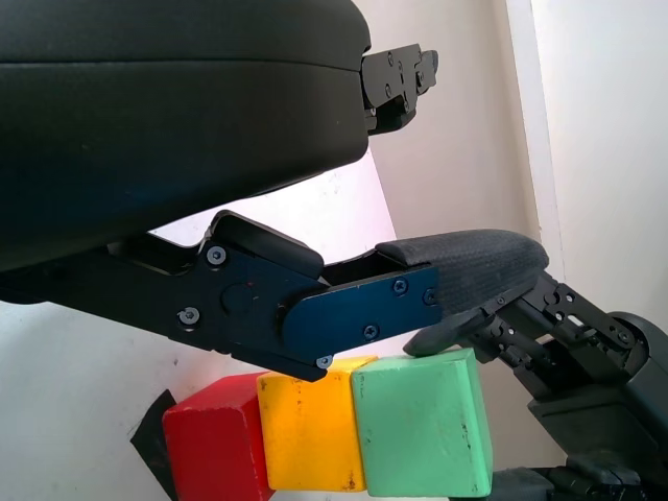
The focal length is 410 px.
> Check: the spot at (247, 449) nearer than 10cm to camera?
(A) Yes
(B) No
(B)
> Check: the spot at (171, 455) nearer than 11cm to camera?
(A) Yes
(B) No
(B)
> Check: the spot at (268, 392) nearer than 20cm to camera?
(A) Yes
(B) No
(A)
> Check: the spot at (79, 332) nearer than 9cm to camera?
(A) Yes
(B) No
(B)
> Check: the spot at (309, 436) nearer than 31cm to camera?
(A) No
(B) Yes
(B)
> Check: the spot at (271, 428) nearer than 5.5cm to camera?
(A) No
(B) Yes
(A)
